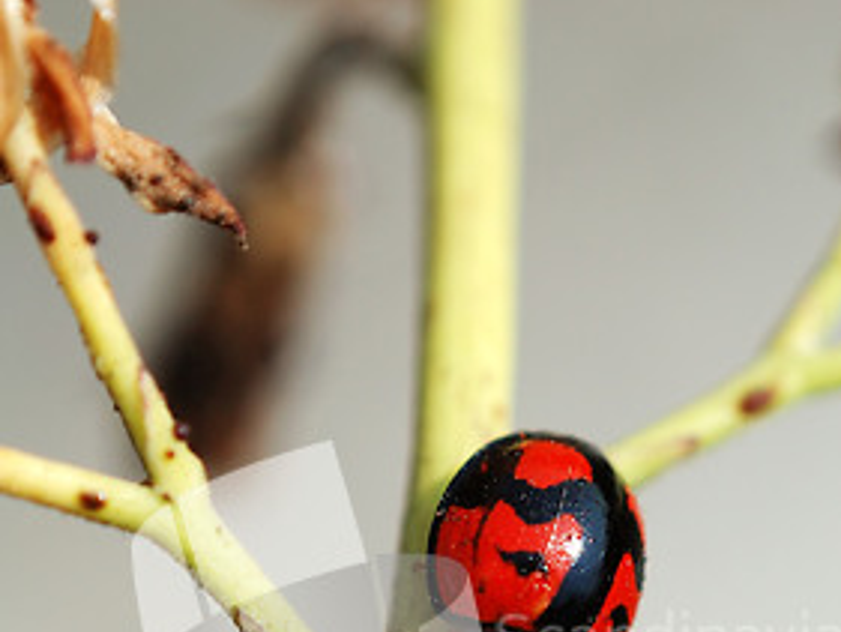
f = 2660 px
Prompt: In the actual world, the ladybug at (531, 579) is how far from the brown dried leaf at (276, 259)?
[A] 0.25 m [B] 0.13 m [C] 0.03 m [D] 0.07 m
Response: C

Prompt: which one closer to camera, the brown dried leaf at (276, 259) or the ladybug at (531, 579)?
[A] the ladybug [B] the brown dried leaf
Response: A

